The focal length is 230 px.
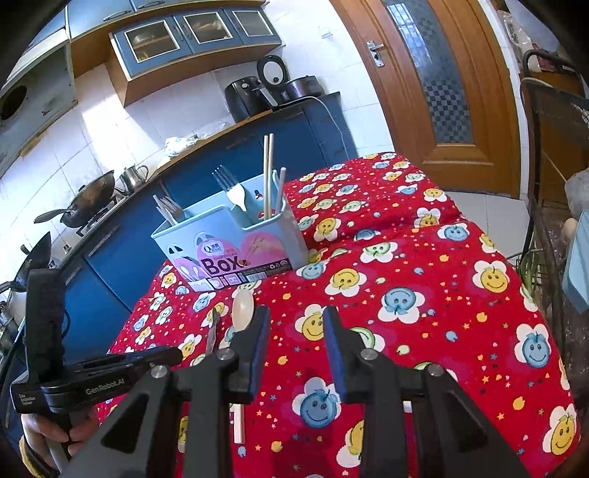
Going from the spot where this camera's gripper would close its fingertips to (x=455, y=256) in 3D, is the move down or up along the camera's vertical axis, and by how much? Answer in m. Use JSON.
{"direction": "up", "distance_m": 0.036}

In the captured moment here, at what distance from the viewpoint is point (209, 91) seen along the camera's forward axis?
1113 mm

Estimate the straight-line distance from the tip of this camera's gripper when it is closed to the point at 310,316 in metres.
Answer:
0.072

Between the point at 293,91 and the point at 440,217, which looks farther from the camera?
the point at 293,91

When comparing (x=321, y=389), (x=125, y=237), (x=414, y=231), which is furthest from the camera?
(x=125, y=237)

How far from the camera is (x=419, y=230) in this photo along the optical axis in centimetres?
22.6

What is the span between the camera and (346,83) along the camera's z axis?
3.671ft

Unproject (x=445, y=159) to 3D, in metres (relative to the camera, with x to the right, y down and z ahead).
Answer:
(0.910, -0.586, 1.056)

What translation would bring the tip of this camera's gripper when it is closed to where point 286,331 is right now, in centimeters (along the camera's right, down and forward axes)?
(-0.9, 3.2, 6.6)

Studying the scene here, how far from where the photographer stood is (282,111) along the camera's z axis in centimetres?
96.1

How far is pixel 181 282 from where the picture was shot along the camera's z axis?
38.8cm

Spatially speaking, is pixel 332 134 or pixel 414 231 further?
pixel 332 134

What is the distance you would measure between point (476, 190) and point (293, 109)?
1193mm

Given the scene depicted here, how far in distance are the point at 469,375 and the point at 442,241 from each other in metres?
0.138

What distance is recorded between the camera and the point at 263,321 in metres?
0.106

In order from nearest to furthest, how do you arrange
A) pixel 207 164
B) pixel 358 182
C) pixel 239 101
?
pixel 358 182
pixel 207 164
pixel 239 101

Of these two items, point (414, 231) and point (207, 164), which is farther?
point (207, 164)

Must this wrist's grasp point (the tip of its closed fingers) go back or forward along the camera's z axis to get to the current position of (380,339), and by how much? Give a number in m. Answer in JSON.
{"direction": "forward", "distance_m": 0.021}

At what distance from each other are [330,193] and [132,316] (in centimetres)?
45.0

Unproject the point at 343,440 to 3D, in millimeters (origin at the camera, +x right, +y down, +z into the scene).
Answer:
(30, 114, 102)

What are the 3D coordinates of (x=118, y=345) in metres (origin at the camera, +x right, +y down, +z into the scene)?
(-0.320, 0.163, 0.290)

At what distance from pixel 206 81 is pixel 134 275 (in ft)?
4.264

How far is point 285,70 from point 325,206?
1.538 m

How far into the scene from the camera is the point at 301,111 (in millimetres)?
1046

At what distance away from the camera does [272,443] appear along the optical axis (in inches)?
4.54

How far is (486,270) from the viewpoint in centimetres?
14.3

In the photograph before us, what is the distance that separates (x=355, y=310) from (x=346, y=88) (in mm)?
1520
